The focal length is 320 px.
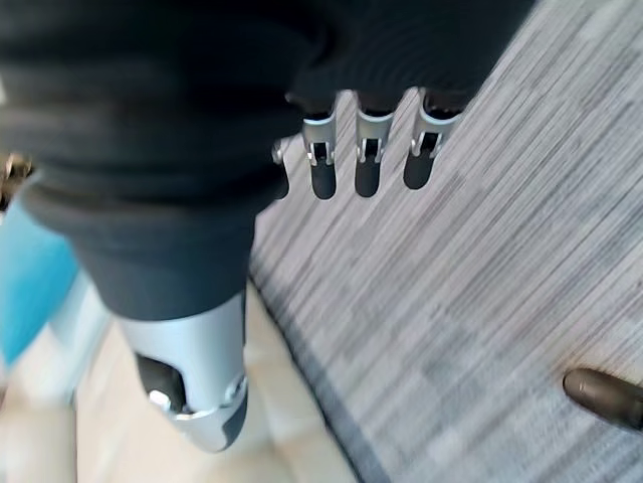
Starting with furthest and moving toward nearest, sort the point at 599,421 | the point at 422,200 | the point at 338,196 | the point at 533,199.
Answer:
the point at 338,196
the point at 422,200
the point at 533,199
the point at 599,421

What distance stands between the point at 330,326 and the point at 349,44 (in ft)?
2.713

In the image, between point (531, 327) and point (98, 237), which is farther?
point (531, 327)

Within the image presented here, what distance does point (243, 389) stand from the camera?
101 millimetres

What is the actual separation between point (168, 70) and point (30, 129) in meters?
0.025

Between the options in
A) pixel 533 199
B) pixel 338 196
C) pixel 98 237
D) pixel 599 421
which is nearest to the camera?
pixel 98 237

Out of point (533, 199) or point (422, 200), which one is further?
point (422, 200)

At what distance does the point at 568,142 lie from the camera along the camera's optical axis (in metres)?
0.567

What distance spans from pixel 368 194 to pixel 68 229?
0.168 meters

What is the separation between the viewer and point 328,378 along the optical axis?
2.710 feet

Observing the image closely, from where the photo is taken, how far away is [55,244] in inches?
29.02

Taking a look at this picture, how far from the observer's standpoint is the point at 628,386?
0.450m

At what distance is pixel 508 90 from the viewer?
65.1cm

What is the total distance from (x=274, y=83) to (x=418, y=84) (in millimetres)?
39

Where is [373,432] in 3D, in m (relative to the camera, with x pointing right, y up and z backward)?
(0.149, -0.400, -0.720)

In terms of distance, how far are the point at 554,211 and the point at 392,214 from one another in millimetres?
317

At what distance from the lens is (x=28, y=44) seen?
0.038 metres

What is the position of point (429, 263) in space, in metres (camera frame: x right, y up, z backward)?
(0.269, -0.016, -0.698)

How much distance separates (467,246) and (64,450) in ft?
3.865

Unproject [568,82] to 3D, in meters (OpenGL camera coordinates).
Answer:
(0.482, 0.321, -0.583)

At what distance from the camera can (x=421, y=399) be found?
0.661m

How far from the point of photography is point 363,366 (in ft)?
2.506

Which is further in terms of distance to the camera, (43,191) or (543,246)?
(543,246)
